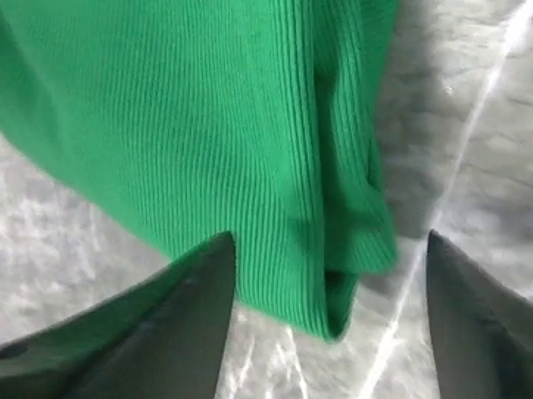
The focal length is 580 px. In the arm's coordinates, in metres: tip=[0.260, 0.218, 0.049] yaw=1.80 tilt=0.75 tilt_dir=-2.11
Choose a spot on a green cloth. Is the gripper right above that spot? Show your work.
Green cloth: pixel (171, 33)
Going straight down, the gripper lands at: (358, 228)
Offset right in the image ≈ -0.053 m
Offset up in the image ≈ 0.050 m
Image right, in the arm's axes = (cos(yaw), sin(yaw)) = (cos(1.80), sin(1.80)) = (-0.227, 0.974)
Image up, in the arm's axes = (-sin(yaw), cos(yaw)) = (-0.974, -0.227)
Move = offset right · image right + offset up · image up = -0.053 · (-0.227, 0.974) + 0.050 · (-0.974, -0.227) = (-0.037, -0.063) m
Target = tip + move = (0.260, 0.218) + (-0.037, -0.063) = (0.223, 0.155) m
Length of the move = √((-0.037)² + (-0.063)²) = 0.073 m
Lined up (within 0.02 m)? 0.073 ≥ 0.02, so no
